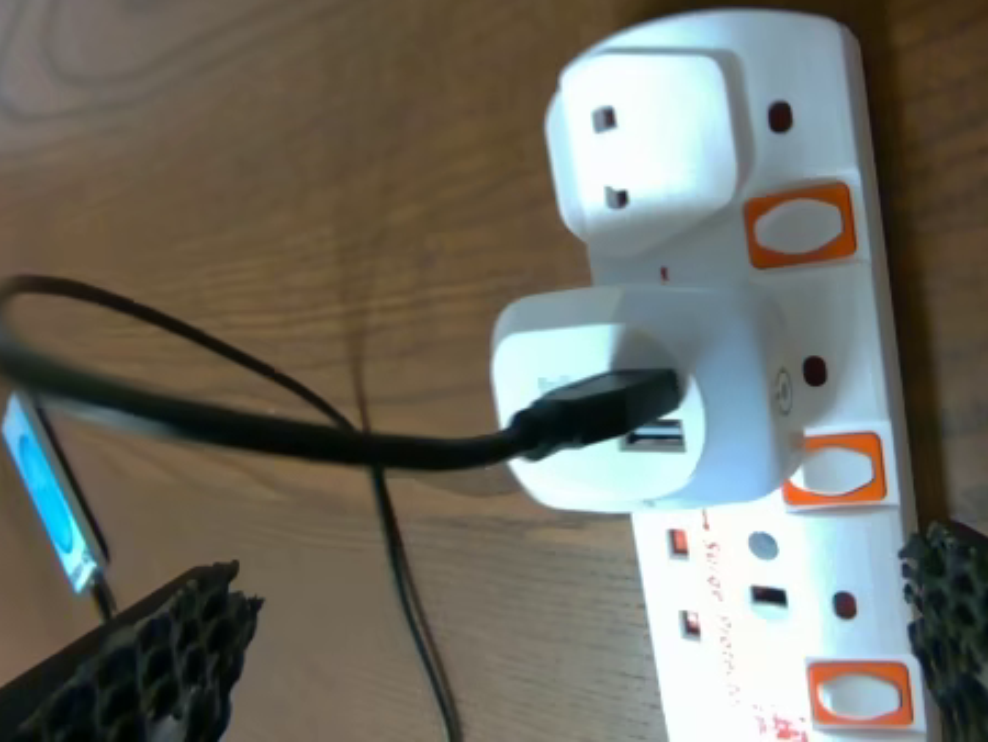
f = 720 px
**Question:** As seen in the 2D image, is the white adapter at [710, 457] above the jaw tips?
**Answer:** yes

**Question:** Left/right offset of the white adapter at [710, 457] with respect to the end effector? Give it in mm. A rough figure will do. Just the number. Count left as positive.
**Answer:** -31

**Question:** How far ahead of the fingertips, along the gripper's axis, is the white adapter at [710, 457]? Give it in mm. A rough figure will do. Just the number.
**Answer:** 43

